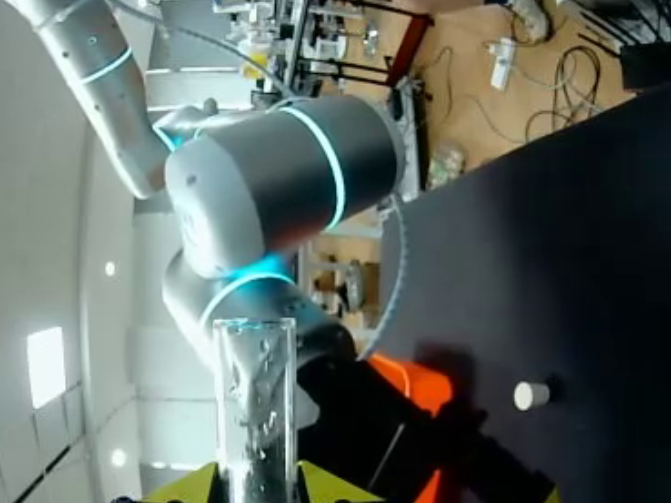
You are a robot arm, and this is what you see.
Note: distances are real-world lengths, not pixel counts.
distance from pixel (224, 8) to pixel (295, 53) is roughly 341 centimeters
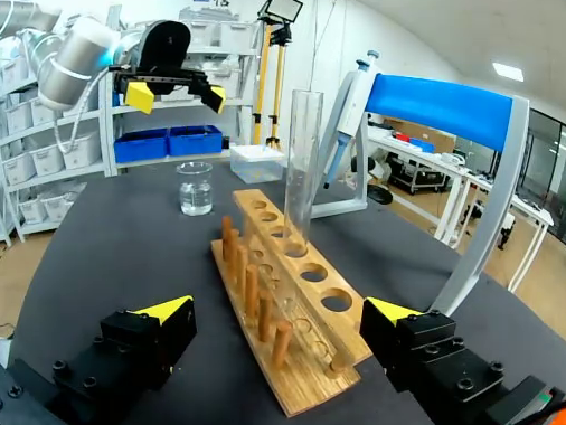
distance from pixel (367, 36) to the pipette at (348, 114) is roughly 325 centimeters
